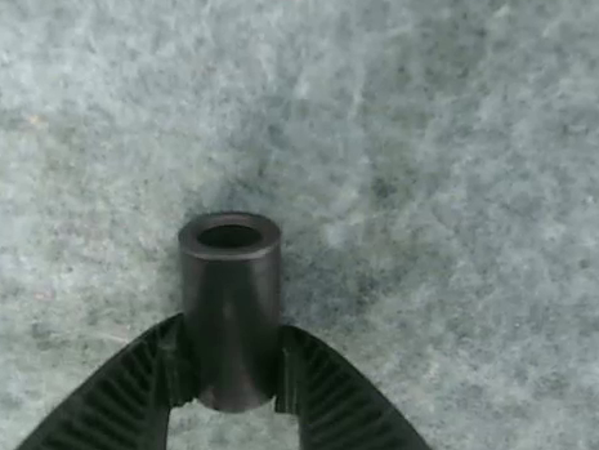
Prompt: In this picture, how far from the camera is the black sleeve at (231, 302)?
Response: approx. 0.103 m

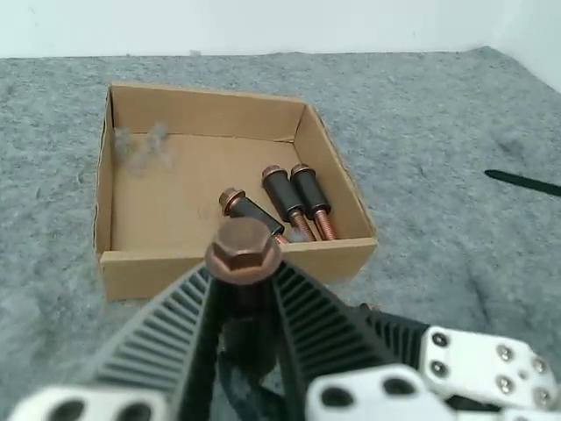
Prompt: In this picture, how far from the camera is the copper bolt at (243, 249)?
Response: approx. 0.111 m

